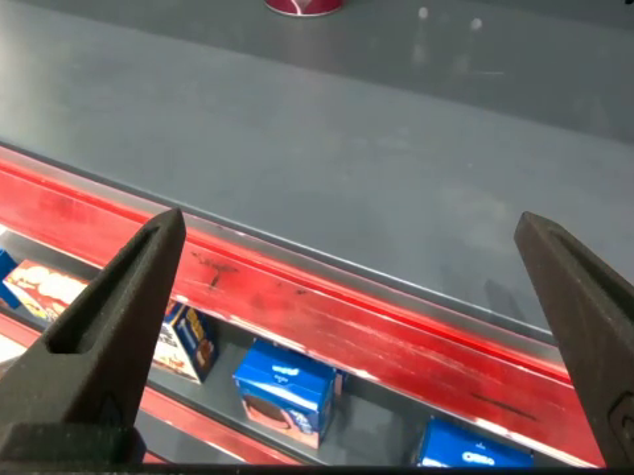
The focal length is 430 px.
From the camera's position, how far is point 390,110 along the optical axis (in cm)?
25.4

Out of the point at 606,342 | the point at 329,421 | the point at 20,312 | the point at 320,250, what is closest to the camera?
the point at 606,342

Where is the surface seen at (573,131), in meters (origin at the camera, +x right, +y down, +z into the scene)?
(0.144, -0.060, 0.239)

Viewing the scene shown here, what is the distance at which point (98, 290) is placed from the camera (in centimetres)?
8.8

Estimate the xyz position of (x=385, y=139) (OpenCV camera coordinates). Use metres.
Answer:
(0.038, -0.054, 0.237)

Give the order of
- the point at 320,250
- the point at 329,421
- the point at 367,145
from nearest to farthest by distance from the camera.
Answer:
the point at 320,250
the point at 367,145
the point at 329,421

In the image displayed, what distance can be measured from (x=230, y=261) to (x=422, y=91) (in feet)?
0.53

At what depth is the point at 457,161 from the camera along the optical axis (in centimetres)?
22.5

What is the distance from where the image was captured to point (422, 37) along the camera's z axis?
0.31 m

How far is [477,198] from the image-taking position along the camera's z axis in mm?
208

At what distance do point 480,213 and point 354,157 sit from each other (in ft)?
0.23

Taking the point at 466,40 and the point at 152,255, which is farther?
the point at 466,40

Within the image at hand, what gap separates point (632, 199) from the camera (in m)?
0.21

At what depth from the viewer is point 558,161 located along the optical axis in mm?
223

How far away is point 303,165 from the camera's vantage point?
0.22 meters

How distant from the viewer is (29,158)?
0.22 metres

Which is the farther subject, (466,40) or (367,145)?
(466,40)

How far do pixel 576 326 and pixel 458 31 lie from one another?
0.28m

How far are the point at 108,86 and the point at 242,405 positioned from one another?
42.0 centimetres

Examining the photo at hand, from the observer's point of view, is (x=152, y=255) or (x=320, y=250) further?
(x=320, y=250)

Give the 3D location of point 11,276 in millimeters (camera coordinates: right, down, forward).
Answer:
(-408, 52, 580)

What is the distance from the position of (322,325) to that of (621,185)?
0.539 feet

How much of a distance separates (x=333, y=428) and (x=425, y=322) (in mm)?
417
